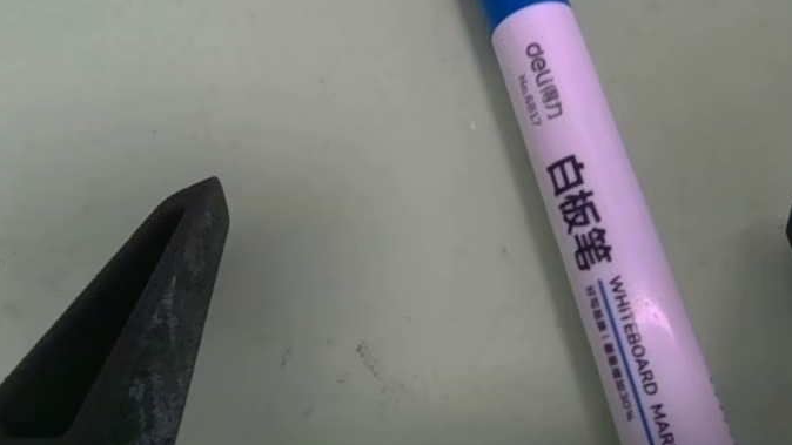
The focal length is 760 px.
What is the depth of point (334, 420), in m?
0.127
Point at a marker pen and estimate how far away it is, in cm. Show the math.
Pixel: (624, 294)
Edges: (562, 256), (653, 225)
Apparent size = √((653 - 562)² + (256 - 225)²) = 96 px
Actual size ≈ 1.5 cm
Distance = focal length · actual size / apparent size = 760 · 1.5 / 96 = 11.9 cm
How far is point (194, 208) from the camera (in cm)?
10.8
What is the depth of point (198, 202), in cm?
11.0
